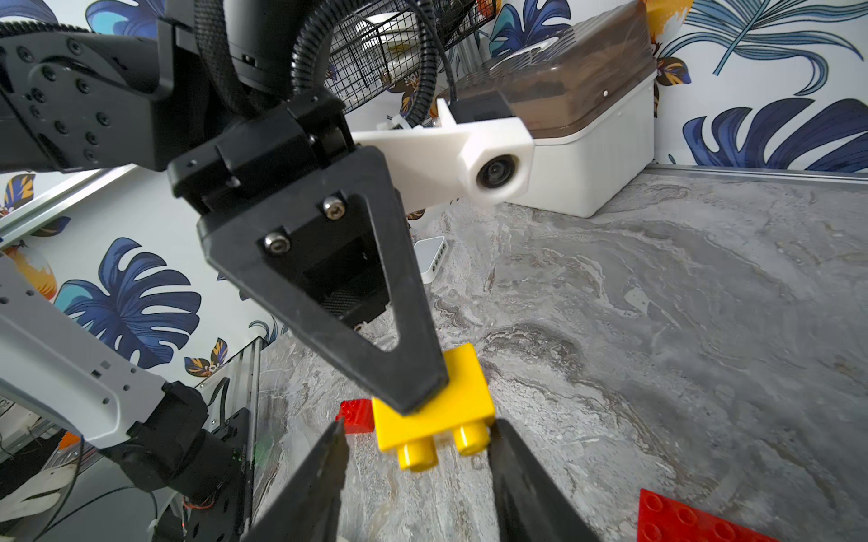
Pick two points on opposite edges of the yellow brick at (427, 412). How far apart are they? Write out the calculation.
Actual size ~ 3.3 cm
Edges: (376, 430), (489, 392)
Size in pixels = sqrt((489 - 376)**2 + (430 - 392)**2) = 119 px
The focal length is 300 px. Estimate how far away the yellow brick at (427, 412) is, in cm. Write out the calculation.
Depth = focal length * actual size / size in pixels = 300 * 3.3 / 119 = 8.3 cm
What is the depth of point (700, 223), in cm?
36.8
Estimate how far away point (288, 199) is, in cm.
10.6
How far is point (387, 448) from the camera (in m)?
0.081
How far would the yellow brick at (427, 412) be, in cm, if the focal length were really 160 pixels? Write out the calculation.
Depth = focal length * actual size / size in pixels = 160 * 3.3 / 119 = 4.4 cm
